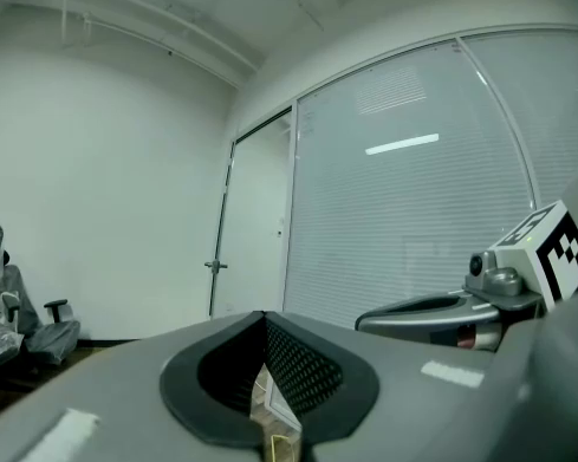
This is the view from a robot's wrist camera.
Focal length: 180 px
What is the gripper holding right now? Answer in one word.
Nothing
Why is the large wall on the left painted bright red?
It isn't red; it's pale, whitish.
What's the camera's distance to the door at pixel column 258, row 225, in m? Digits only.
1.37
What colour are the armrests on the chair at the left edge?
The chair's armrests are black.
